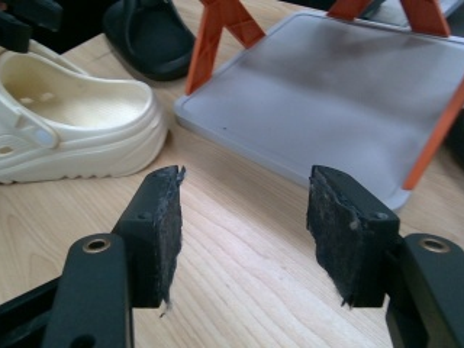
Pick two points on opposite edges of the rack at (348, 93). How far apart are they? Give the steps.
Physical span ≈ 25.3 cm
Edges: (174, 104), (463, 104)
Apparent span = 463 − 174 = 289 px
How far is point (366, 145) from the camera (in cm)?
26.5
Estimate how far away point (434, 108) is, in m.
0.280
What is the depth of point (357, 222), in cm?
7.3
